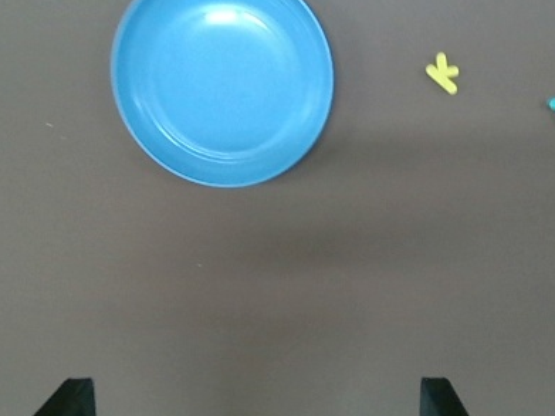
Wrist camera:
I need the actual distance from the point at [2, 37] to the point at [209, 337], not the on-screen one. ~360 millimeters
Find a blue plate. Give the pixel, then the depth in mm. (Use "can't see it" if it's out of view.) [222, 73], 498 millimeters
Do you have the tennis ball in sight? no
